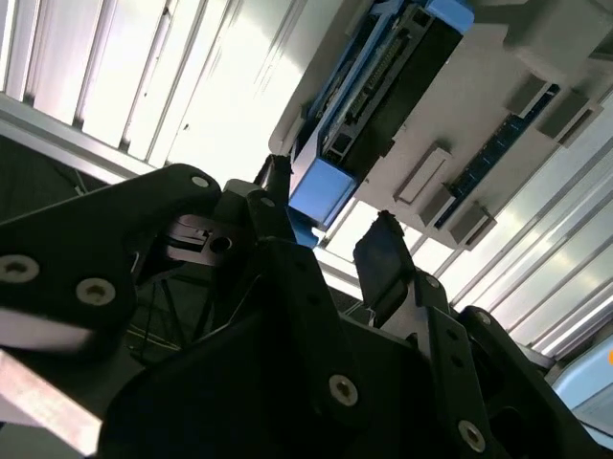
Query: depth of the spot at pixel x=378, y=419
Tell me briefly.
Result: The camera sees the spot at pixel x=378, y=419 at a depth of 7.0 centimetres.
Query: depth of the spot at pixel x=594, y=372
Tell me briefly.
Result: The camera sees the spot at pixel x=594, y=372 at a depth of 40.8 centimetres.
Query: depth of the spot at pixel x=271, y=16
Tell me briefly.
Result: The camera sees the spot at pixel x=271, y=16 at a depth of 27.4 centimetres.
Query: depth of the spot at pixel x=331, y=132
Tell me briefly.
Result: The camera sees the spot at pixel x=331, y=132 at a depth of 16.2 centimetres.
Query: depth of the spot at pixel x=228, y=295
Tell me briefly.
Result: The camera sees the spot at pixel x=228, y=295 at a depth of 10.3 centimetres.
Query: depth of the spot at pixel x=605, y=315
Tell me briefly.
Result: The camera sees the spot at pixel x=605, y=315 at a depth of 41.1 centimetres.
